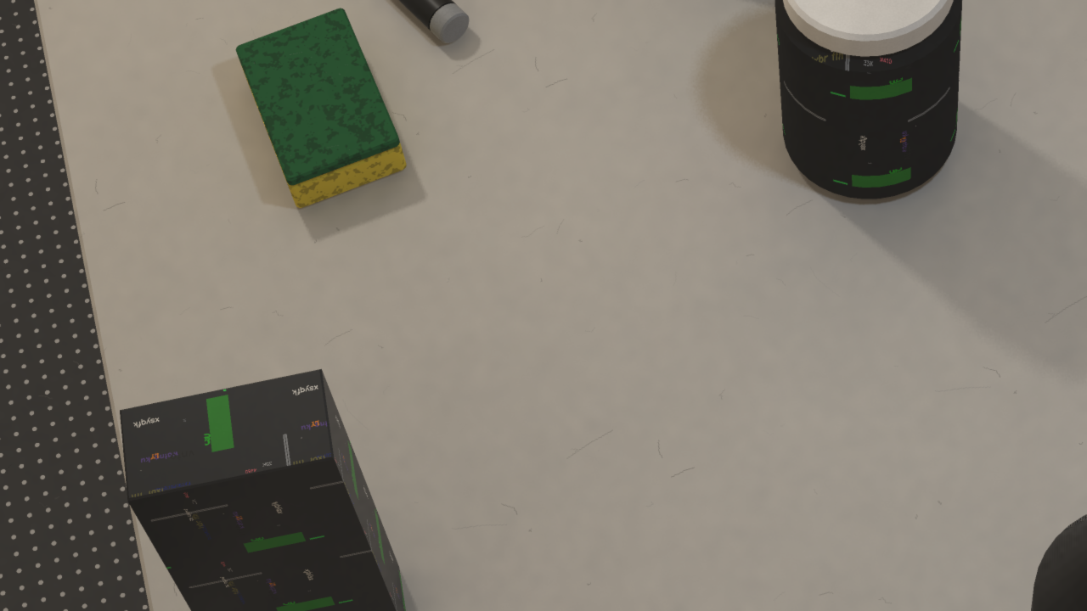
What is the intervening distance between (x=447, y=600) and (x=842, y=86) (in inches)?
11.13

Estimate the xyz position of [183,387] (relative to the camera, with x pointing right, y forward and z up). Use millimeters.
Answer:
(-167, 1176, -38)

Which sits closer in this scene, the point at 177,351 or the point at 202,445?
the point at 202,445

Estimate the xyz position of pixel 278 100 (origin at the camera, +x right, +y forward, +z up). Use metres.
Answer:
(-0.128, 1.221, 0.099)

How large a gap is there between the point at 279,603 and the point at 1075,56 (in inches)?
18.49

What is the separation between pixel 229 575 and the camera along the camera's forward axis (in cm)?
100.8

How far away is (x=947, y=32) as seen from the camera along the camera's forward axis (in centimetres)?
109.7

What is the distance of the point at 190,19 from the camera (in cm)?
128.7

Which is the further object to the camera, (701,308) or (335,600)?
(701,308)

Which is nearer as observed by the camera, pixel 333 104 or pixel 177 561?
pixel 177 561

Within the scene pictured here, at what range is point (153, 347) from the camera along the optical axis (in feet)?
3.90

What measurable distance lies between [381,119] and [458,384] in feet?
0.46

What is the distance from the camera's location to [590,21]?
1257 mm

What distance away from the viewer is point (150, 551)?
1135 millimetres

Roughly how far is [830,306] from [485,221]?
0.558ft

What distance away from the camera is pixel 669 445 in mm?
1132

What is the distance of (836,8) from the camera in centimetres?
108.7
